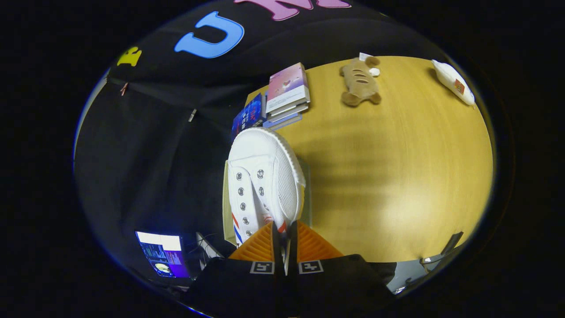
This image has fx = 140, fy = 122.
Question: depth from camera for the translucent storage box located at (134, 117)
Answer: I can't spot any translucent storage box.

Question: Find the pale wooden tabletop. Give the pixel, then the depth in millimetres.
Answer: (397, 176), 278 mm

